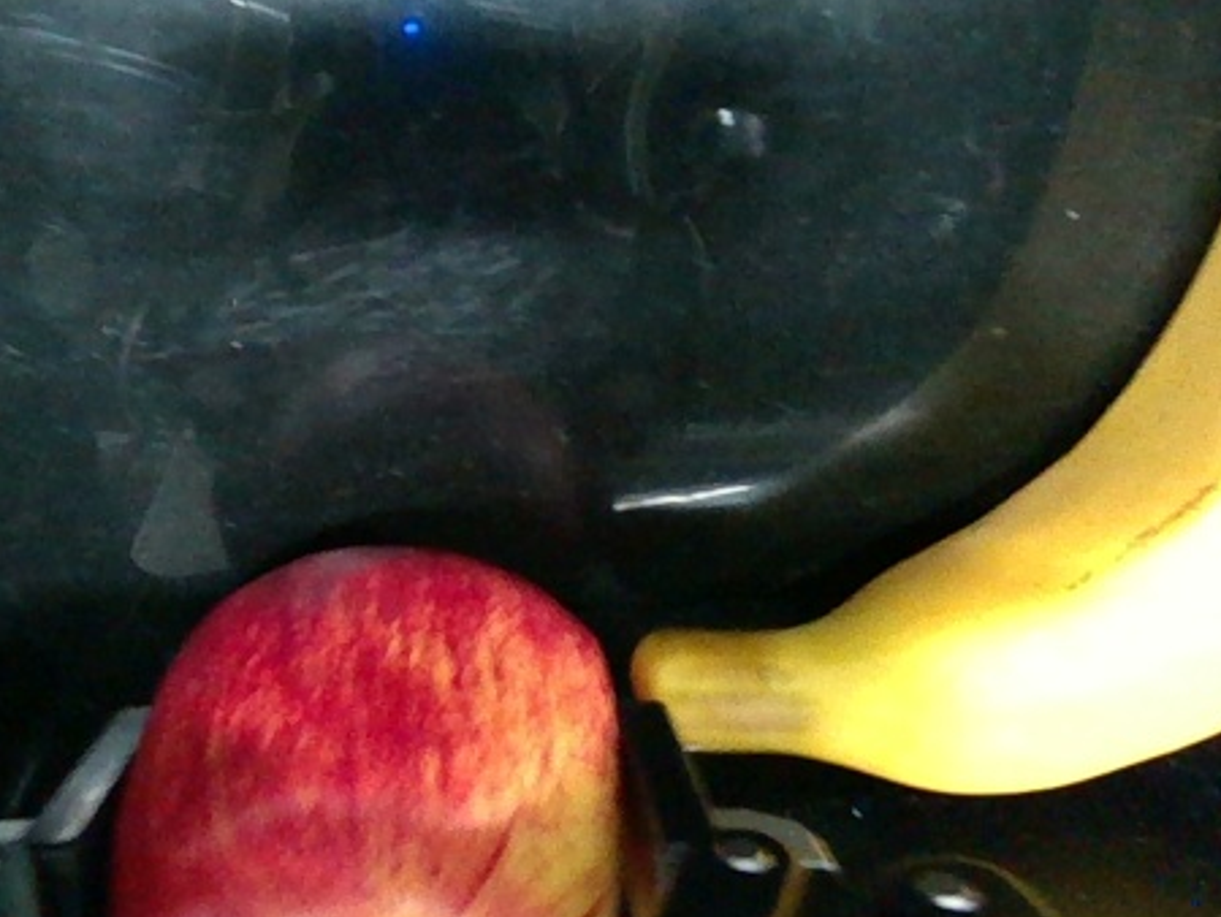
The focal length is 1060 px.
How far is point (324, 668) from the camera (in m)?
0.13
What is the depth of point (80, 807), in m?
0.13
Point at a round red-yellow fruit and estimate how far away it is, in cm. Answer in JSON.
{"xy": [373, 790], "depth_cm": 11.9}
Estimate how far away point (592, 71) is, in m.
0.14
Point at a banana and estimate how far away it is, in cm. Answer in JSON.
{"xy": [1119, 614], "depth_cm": 14.1}
